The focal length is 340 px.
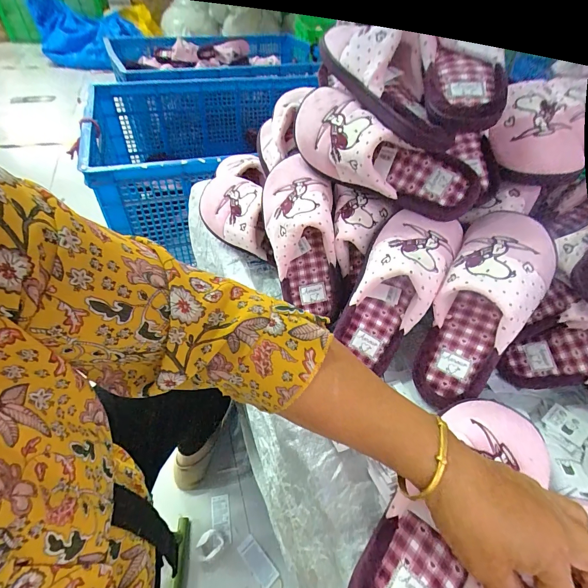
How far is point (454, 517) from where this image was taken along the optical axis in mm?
221

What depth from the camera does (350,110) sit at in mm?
400

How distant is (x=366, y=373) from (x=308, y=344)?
0.05 metres

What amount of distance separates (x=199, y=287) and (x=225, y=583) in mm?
717

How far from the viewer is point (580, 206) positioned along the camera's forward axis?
46.3 cm

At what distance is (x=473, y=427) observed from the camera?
1.031 feet

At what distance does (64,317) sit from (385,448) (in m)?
0.22

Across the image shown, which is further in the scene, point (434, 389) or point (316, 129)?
point (316, 129)

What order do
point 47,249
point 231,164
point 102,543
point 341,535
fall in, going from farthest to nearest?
point 231,164, point 341,535, point 102,543, point 47,249

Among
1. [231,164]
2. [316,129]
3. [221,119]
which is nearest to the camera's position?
[316,129]

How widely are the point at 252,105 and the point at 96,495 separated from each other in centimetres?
147.9

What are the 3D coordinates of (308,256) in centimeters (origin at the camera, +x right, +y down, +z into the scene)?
(2.0, -5.1, 46.0)

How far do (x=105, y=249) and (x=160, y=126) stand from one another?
1263 mm

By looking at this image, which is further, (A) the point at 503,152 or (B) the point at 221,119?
(B) the point at 221,119

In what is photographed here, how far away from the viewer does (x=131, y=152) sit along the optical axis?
4.065 feet

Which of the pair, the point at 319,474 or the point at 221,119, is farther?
the point at 221,119

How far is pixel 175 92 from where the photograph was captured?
1.16 meters

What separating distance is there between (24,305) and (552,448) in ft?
1.61

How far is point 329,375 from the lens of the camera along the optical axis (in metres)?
0.24

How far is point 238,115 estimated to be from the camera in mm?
1389

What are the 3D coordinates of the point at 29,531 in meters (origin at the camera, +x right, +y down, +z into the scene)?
(-0.135, 0.122, 0.172)

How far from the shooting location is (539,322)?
40.1cm

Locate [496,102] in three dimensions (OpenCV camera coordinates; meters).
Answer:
(0.201, -0.190, 0.333)
